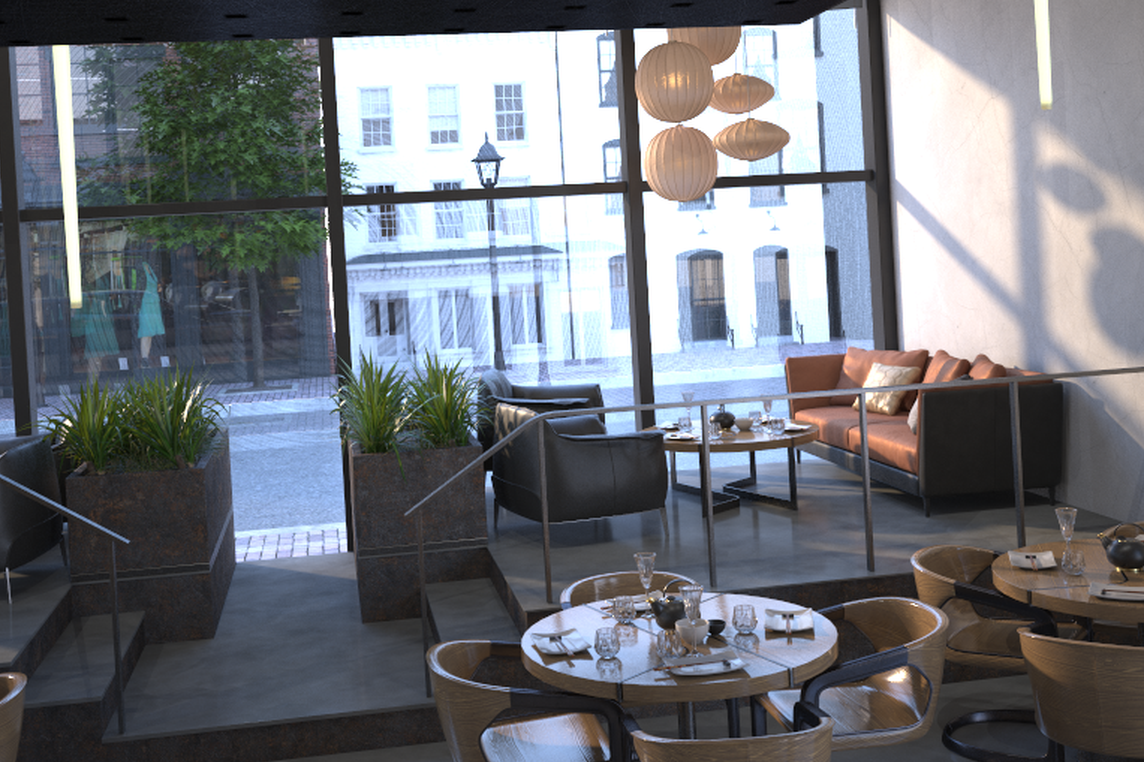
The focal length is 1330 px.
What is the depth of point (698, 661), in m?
4.218
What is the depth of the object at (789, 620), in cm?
465.2
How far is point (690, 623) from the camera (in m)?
4.338
